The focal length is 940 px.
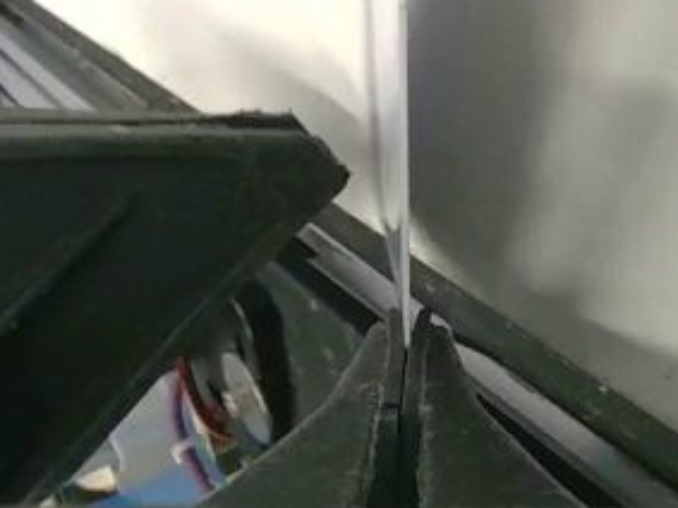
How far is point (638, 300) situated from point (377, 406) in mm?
38

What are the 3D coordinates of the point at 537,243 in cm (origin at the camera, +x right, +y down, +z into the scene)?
(2.9, -0.2, 13.6)

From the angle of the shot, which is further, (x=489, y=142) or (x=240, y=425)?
(x=240, y=425)

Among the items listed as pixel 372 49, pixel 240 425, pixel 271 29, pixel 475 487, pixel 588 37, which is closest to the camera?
pixel 475 487

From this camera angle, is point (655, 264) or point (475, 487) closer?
point (475, 487)

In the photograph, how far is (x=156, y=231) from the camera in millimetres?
158

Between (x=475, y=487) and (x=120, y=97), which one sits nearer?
(x=475, y=487)

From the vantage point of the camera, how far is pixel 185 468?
421 millimetres

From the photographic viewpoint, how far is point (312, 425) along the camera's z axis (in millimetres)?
107

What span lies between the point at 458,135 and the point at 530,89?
0.073 feet

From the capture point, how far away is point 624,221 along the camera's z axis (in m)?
0.12

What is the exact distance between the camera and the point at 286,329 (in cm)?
25.9

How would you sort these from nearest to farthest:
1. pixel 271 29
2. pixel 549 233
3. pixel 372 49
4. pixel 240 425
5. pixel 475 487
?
pixel 475 487 < pixel 549 233 < pixel 372 49 < pixel 271 29 < pixel 240 425

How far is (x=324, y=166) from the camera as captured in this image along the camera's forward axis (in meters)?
0.17

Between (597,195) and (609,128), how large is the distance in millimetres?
10

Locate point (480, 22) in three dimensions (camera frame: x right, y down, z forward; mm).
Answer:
(20, -32, 129)

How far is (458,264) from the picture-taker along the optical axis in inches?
6.30

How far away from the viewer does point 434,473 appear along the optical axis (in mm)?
90

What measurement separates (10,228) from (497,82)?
77mm

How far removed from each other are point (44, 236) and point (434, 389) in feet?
0.23

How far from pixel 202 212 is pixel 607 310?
69 mm

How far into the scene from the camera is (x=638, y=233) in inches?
4.56

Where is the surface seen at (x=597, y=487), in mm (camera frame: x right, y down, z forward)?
(44, 39, 155)
